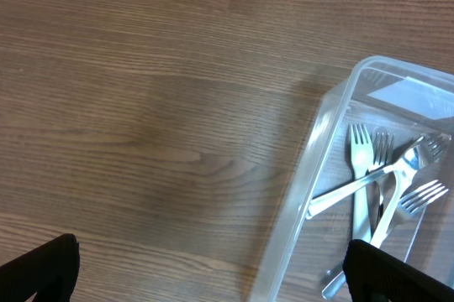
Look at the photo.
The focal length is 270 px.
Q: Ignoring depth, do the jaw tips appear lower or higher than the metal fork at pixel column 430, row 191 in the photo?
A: Lower.
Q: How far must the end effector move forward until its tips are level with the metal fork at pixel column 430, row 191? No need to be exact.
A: 20 cm.
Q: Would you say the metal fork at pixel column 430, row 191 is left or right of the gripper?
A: Right.
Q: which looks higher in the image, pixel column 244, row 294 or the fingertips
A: The fingertips.
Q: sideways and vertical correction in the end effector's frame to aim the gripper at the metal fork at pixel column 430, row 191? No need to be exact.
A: 26 cm right; 11 cm down.
